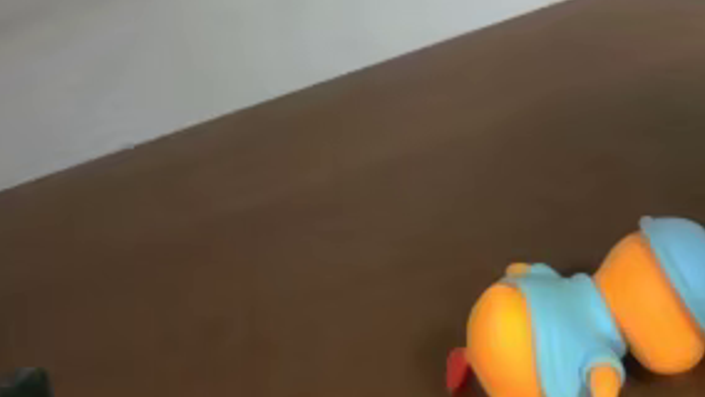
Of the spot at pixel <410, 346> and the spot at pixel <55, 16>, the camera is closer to the spot at pixel <410, 346>.
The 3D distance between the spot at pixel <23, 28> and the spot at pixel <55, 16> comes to 26 millimeters.
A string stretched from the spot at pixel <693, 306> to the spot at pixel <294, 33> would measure 413 millimeters.
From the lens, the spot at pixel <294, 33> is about 613 millimeters away.
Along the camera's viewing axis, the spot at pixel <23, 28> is 614 millimeters out.
